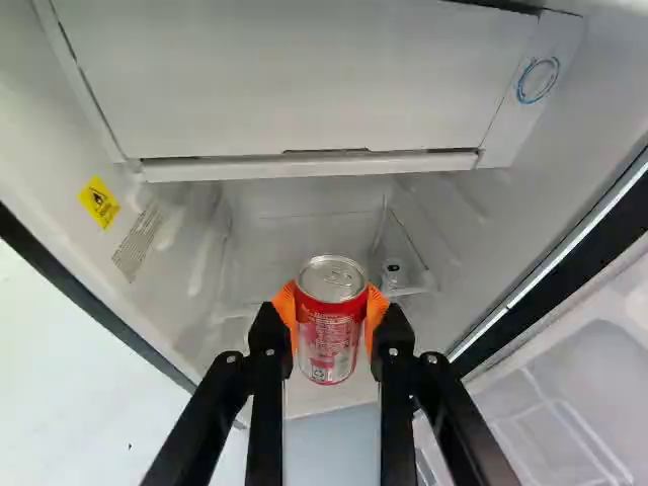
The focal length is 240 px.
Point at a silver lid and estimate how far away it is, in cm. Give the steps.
Pixel: (331, 278)
Edge pixels: (297, 278), (366, 278)
Size in the image = 366 - 297 = 69 px
Actual size: about 5.1 cm
Depth = focal length * actual size / size in the image = 240 * 5.1 / 69 = 17.7 cm
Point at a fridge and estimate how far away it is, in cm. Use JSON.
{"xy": [196, 146], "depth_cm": 19.5}
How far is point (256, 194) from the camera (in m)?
0.533
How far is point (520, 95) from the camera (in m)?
0.214
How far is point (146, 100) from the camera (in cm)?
16.5
